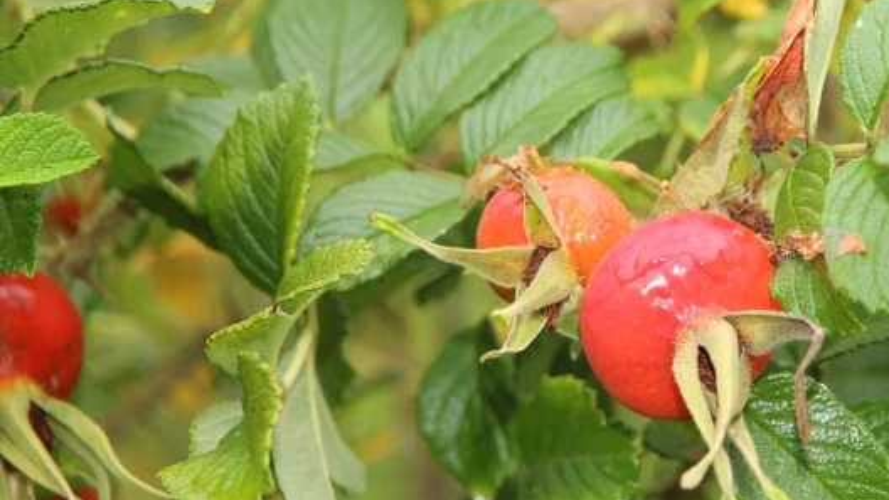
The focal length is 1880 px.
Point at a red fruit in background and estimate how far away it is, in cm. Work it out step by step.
Location: (667, 302)
Opposite edges: (600, 381), (736, 223)
Apparent size = sqrt((736 - 600)^2 + (381 - 223)^2) = 208 px
Actual size ≈ 2.6 cm
Distance from the camera = focal length * actual size / apparent size = 1880 * 2.6 / 208 = 23.5 cm
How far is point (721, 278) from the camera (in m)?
0.234
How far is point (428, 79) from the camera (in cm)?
30.6
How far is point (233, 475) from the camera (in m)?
0.244
